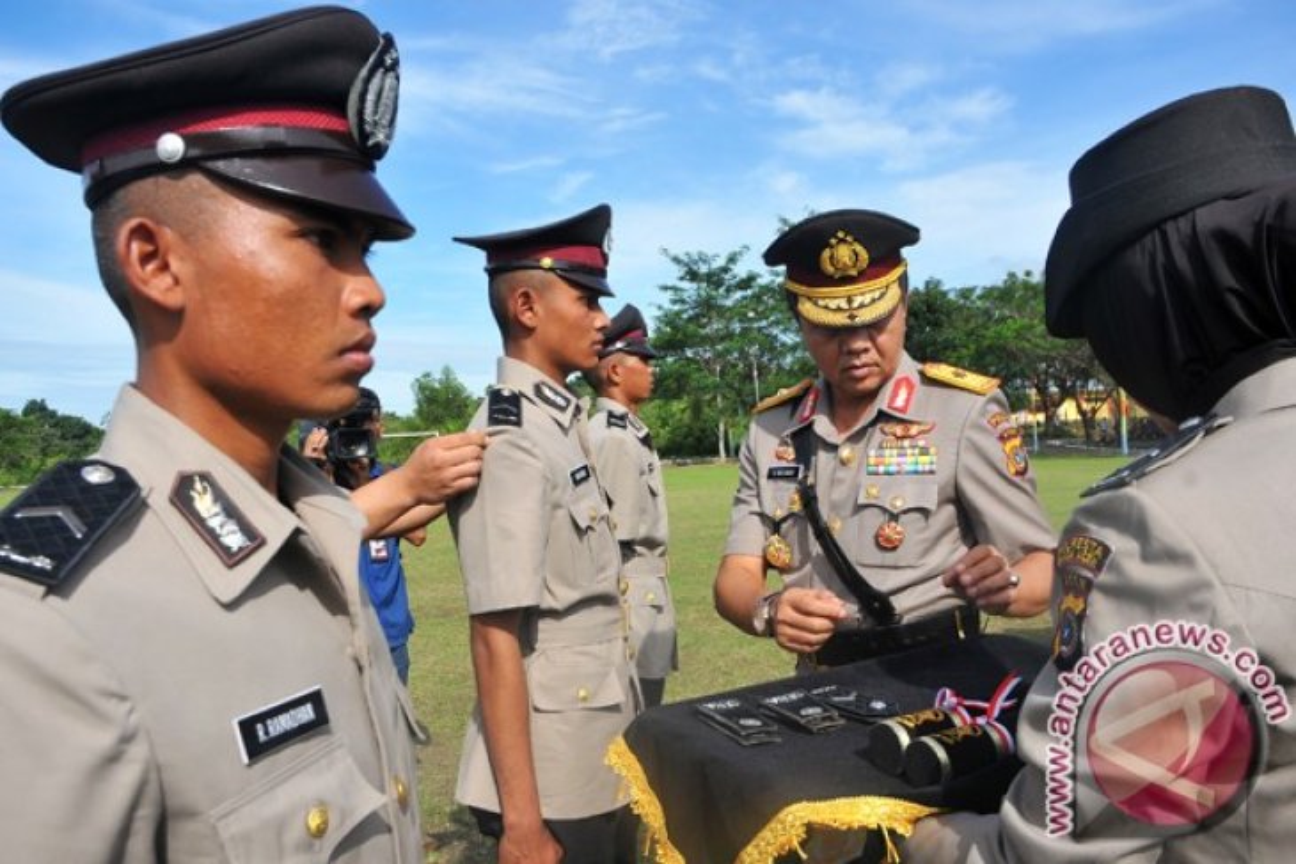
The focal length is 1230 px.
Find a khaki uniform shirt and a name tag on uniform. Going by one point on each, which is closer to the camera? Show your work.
Khaki uniform shirt: at (556, 591), depth ≈ 183.8 cm
Name tag on uniform: at (279, 724), depth ≈ 107.7 cm
Compare the depths: 107.7 < 183.8
Answer: name tag on uniform
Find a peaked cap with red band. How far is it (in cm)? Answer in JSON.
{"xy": [556, 249], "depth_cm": 204.0}
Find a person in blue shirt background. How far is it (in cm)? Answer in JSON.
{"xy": [382, 547], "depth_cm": 293.8}
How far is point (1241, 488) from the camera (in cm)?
104.4
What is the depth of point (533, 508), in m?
1.767
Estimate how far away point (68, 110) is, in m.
1.126
